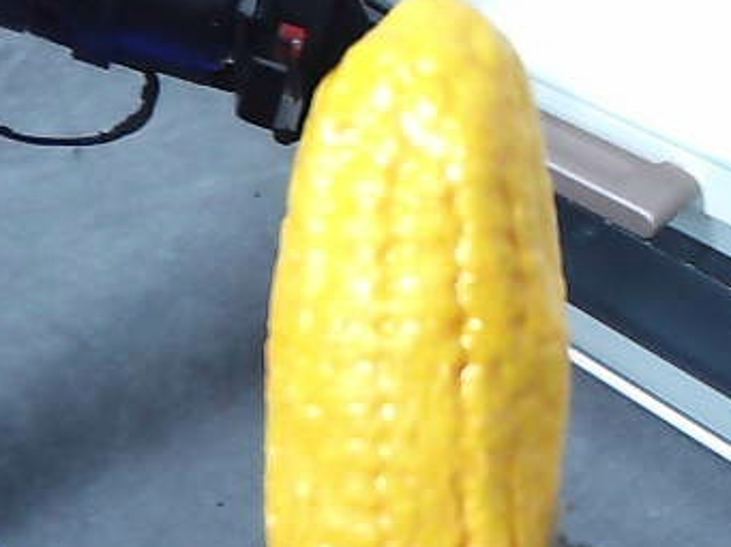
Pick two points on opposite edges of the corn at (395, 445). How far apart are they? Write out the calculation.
Actual size ≈ 3.3 cm
Edge pixels: (266, 445), (562, 445)
Size in the image = 562 − 266 = 296 px
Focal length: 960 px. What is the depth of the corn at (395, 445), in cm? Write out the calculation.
Distance = focal length × actual size ÷ size in the image = 960 × 3.3 ÷ 296 = 10.7 cm
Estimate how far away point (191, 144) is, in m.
0.669
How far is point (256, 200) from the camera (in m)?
0.630
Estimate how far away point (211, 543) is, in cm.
49.4
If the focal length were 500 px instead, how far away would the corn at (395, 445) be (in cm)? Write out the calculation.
Distance = focal length × actual size ÷ size in the image = 500 × 3.3 ÷ 296 = 5.6 cm
